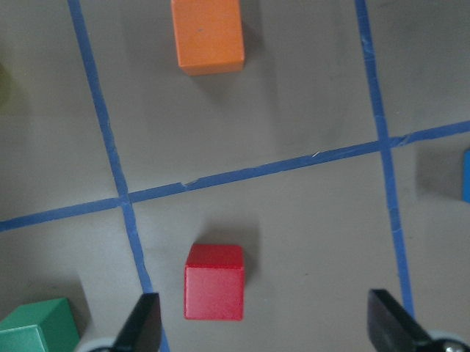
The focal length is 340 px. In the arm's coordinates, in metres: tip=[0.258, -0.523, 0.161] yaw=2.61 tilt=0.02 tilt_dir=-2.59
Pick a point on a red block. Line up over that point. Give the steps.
Red block: at (214, 269)
Spot straight below the gripper: (247, 221)
Gap right in the picture ~ -0.029 m
Gap up in the picture ~ -0.028 m
Picture right, in the arm's axes = (cos(yaw), sin(yaw)) = (cos(2.61), sin(2.61)) = (-0.862, 0.507)
Picture up, in the arm's axes = (-sin(yaw), cos(yaw)) = (-0.507, -0.862)
Move = gap right * picture right + gap up * picture up = -0.029 * (-0.862, 0.507) + (-0.028) * (-0.507, -0.862) = (0.039, 0.009) m
Target = tip + move = (0.258, -0.523) + (0.039, 0.009) = (0.297, -0.514) m
Length of the move = sqrt(0.039**2 + 0.009**2) = 0.040 m
Lined up to begin with (within 0.02 m)? 0.040 >= 0.02, so no
